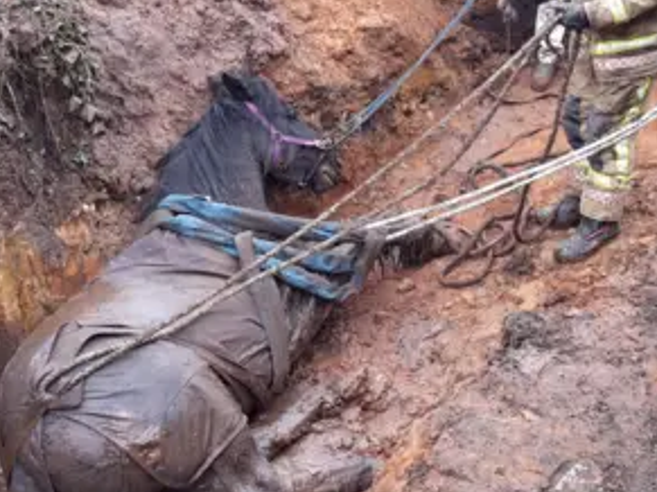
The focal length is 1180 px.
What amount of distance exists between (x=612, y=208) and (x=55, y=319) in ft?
8.39

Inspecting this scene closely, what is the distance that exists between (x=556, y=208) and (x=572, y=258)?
16.8 inches

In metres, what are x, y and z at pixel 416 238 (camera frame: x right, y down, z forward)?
(0.46, -0.04, 6.12)

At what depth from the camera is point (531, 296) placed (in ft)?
17.8

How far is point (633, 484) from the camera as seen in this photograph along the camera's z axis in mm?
3839

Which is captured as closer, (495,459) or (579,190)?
(495,459)

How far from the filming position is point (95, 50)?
622 cm

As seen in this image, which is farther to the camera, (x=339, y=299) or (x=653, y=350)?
(x=339, y=299)

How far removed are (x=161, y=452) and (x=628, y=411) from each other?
5.76ft

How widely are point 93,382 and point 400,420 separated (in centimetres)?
139

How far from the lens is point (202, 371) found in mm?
4822

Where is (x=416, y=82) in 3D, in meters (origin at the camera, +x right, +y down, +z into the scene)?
(0.56, -1.04, 7.47)

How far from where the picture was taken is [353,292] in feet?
18.6

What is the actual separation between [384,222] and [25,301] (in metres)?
2.09

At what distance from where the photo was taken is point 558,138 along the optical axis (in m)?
6.88

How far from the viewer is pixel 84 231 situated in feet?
19.6

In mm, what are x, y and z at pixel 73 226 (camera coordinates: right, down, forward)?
(-1279, -97, 5927)

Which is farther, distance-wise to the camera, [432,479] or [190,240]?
[190,240]

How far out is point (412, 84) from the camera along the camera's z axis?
744 cm

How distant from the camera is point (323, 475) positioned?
16.1ft

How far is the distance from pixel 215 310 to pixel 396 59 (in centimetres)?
285
